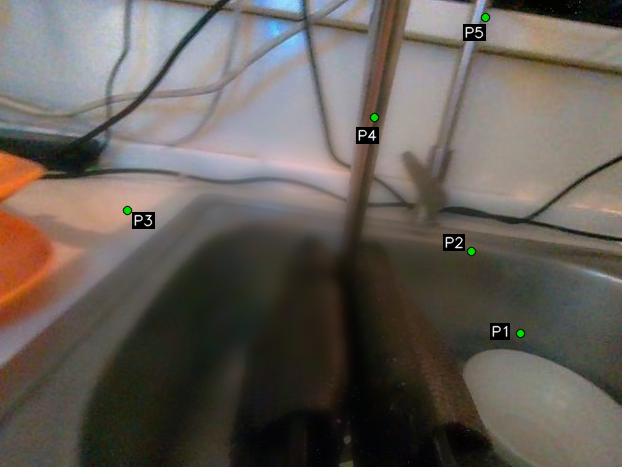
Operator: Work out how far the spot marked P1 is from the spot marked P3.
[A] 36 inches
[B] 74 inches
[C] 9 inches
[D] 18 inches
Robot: D
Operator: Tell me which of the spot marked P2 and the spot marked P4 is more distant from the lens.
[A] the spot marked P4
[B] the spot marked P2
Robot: B
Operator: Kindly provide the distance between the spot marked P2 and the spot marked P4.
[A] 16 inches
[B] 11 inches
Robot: A
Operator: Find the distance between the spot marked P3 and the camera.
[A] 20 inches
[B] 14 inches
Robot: B
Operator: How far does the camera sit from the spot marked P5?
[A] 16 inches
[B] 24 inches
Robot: A
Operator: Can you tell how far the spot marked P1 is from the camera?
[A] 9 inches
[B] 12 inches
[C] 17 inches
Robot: C
